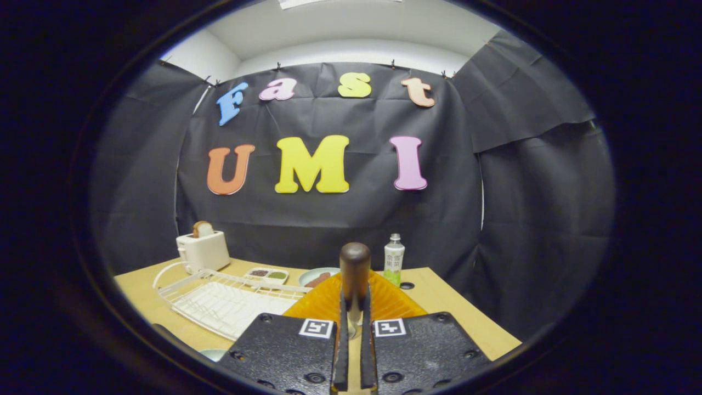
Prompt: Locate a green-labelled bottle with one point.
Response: [394, 260]

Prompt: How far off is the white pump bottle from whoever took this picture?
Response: Not in view.

